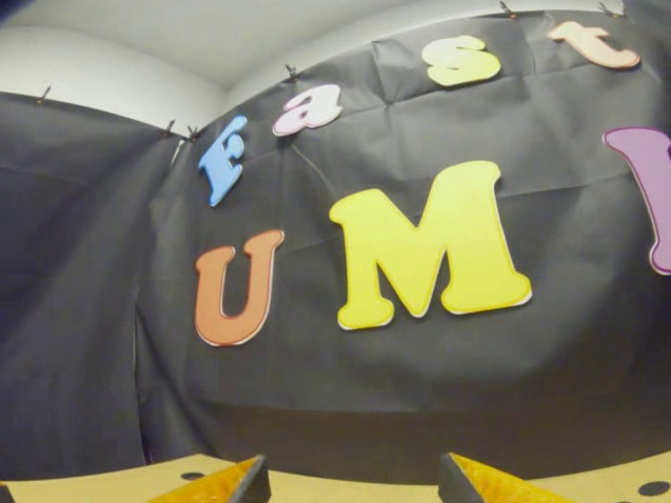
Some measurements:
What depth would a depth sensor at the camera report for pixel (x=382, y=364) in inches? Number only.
21.7
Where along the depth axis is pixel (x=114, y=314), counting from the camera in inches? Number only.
39.1
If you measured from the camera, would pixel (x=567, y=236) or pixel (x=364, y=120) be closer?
pixel (x=567, y=236)
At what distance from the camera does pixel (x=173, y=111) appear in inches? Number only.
65.6
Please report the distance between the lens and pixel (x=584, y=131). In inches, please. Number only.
19.7
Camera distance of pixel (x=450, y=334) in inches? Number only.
20.3
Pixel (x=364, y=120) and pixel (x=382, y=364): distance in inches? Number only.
27.0
